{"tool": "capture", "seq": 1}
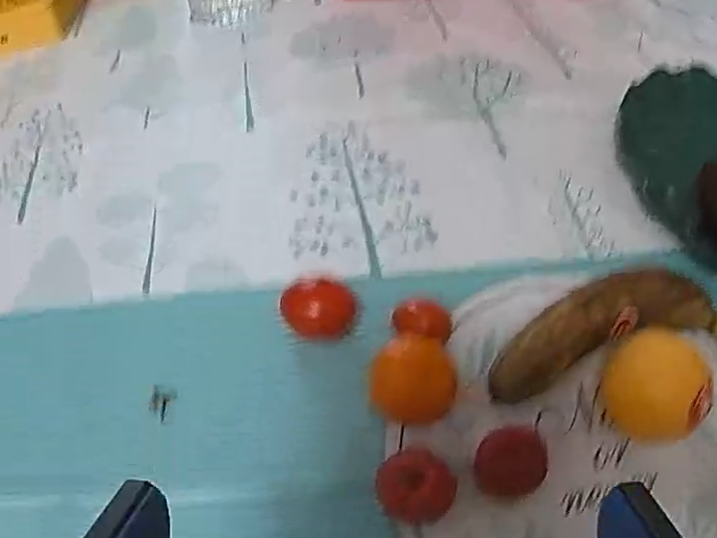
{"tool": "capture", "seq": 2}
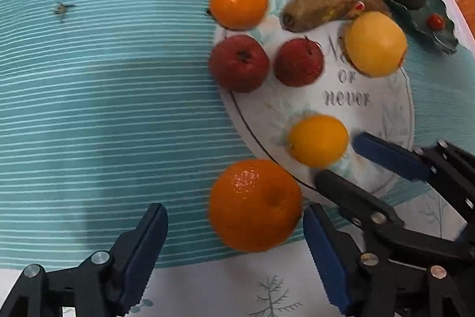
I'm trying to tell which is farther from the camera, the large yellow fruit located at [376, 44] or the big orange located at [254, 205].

large yellow fruit

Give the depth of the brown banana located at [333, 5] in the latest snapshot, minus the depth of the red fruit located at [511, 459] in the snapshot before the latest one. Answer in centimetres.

-8.9

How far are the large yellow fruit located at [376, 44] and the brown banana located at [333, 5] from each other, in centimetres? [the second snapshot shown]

4.4

